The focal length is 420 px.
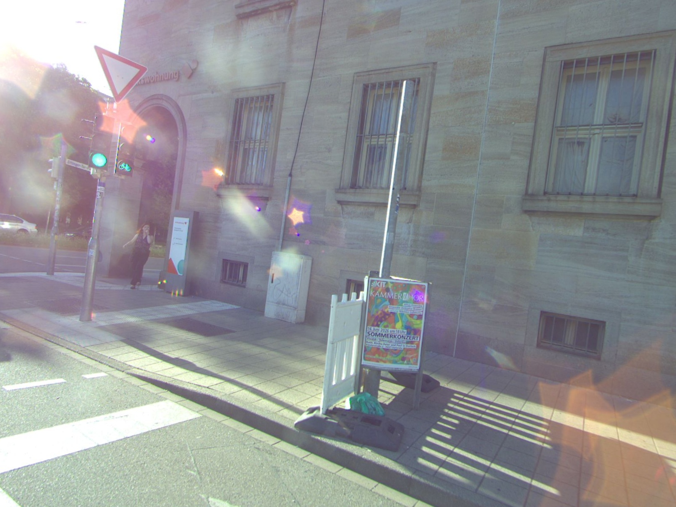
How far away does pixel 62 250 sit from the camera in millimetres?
20611

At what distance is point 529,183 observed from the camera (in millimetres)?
6379

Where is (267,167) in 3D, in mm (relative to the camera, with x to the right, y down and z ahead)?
(-1524, -1773, 9046)

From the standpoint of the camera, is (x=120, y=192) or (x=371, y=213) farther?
(x=120, y=192)

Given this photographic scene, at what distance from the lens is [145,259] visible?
414 inches

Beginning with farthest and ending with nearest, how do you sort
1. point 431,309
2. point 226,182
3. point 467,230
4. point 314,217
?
1. point 226,182
2. point 314,217
3. point 467,230
4. point 431,309

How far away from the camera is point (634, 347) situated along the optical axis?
5.55 metres

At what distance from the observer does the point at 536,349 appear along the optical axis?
240 inches

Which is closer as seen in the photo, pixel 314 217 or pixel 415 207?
pixel 415 207

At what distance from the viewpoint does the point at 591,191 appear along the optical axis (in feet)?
20.2

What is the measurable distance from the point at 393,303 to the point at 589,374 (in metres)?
3.54

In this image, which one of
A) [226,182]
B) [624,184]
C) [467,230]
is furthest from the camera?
[226,182]

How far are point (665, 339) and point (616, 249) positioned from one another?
126 centimetres

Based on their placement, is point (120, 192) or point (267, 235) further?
point (120, 192)

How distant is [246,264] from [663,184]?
25.0 ft

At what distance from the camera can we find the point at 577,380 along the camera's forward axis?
5787 mm

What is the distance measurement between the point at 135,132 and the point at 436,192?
16.6ft

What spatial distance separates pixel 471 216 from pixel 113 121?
5.83 metres

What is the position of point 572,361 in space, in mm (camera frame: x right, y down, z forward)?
(3322, 1471, 5871)

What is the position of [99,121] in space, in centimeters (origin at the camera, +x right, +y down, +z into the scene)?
(-363, -194, 642)

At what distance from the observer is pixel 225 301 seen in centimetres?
946

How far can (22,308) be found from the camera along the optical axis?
7.26m

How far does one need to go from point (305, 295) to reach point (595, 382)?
4.99m
